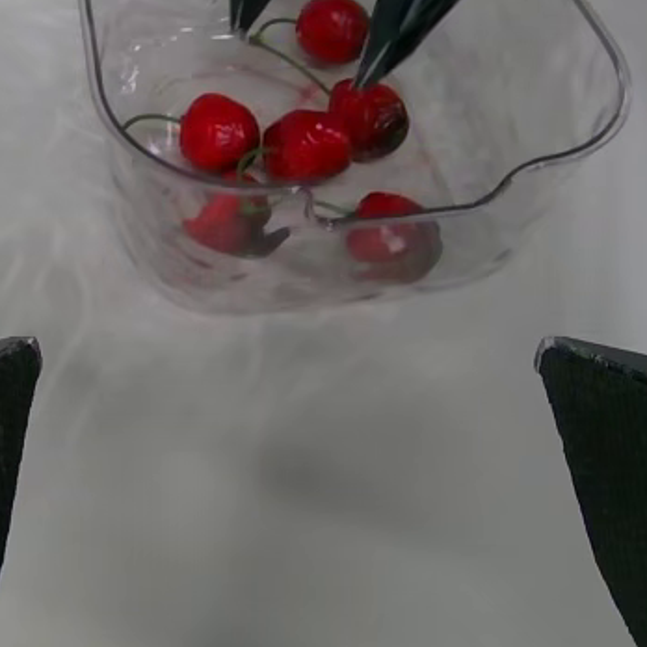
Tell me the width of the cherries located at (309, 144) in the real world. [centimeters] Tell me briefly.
My estimate is 3.1 cm.
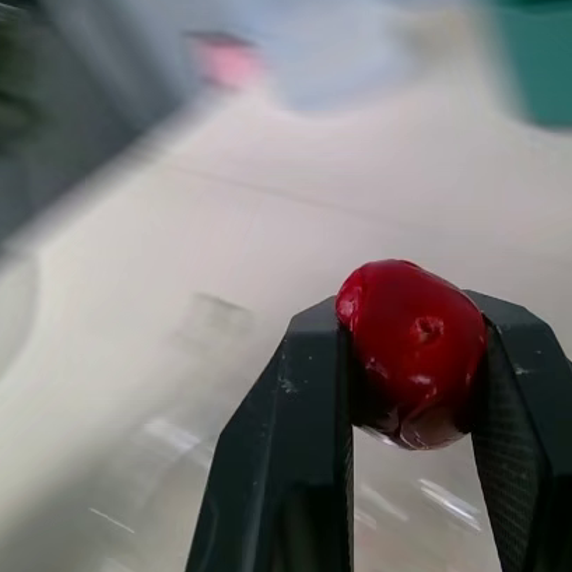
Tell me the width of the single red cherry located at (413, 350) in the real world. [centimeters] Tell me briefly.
My estimate is 1.8 cm.
